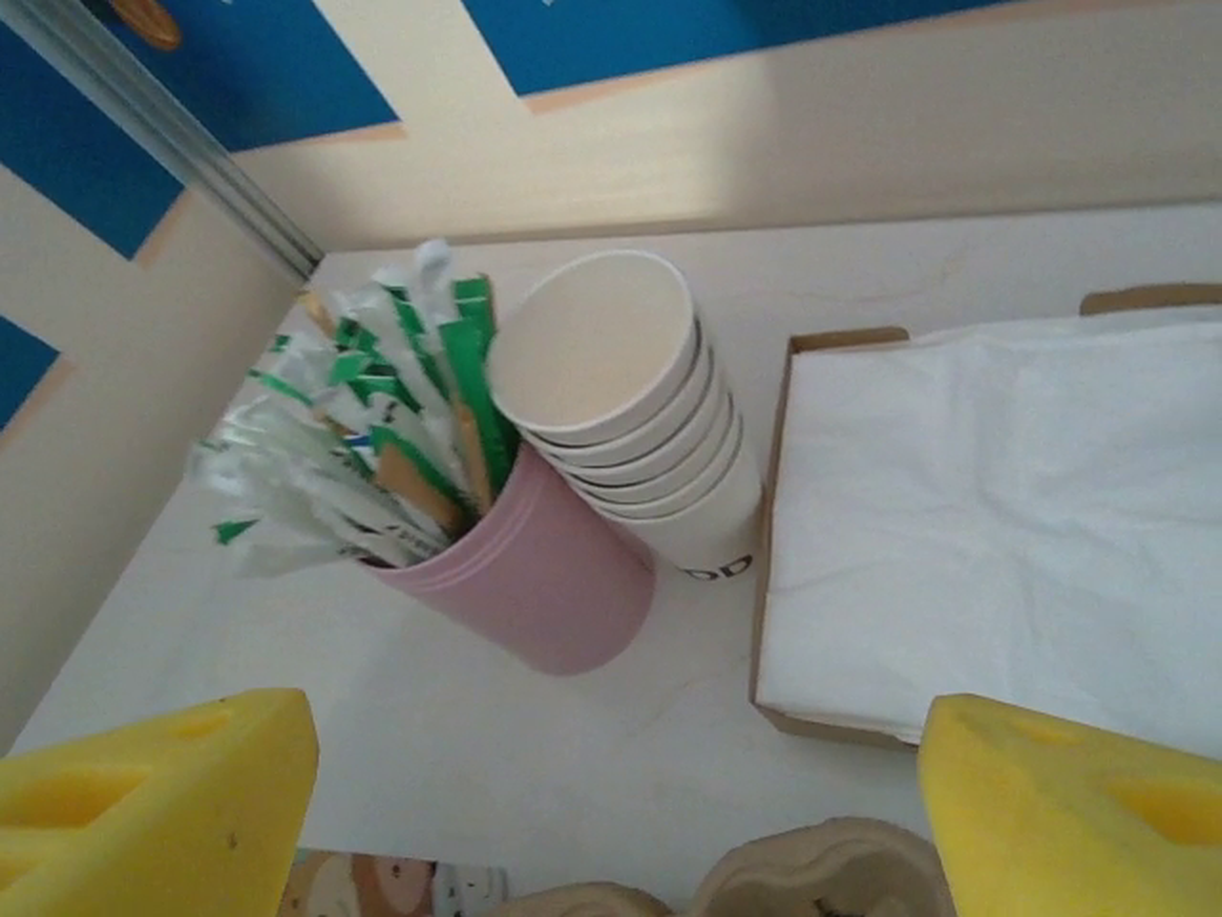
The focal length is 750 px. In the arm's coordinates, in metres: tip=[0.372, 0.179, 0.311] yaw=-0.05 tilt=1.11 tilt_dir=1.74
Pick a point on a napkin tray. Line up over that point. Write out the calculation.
Napkin tray: pixel (991, 516)
Where the gripper would land: (874, 884)
Gap right in the picture ≈ 0.076 m
Gap up in the picture ≈ 0.147 m
Picture right, in the arm's axes = (cos(yaw), sin(yaw)) = (cos(-0.05), sin(-0.05)) = (0.999, -0.050)
Picture up, in the arm's axes = (-sin(yaw), cos(yaw)) = (0.050, 0.999)
Move = gap right · picture right + gap up · picture up = 0.076 · (0.999, -0.050) + 0.147 · (0.050, 0.999) = (0.083, 0.143) m
Goal = tip + move = (0.372, 0.179) + (0.083, 0.143) = (0.455, 0.322) m
Length of the move = √(0.083² + 0.143²) = 0.165 m
Already lined up (within 0.02 m)? 0.165 ≥ 0.02, so no
